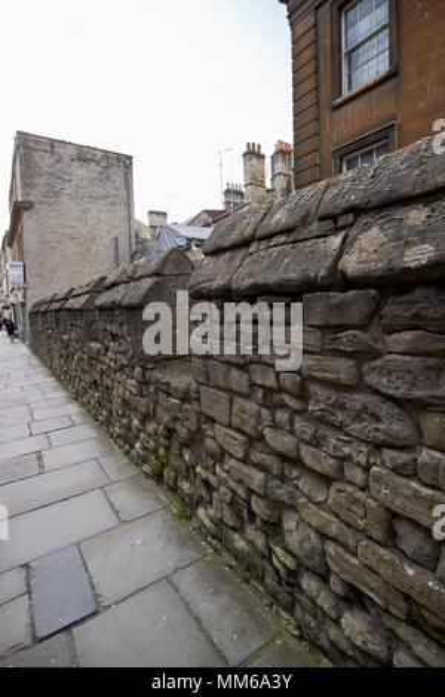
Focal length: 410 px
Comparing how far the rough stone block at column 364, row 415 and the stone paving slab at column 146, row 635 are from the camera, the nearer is the rough stone block.
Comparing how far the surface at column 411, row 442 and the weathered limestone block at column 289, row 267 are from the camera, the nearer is the surface at column 411, row 442.
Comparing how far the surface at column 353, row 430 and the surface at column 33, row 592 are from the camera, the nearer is the surface at column 353, row 430.
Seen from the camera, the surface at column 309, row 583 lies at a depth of 1.56 m.
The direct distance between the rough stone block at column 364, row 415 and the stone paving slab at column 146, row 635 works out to 1.24 m.
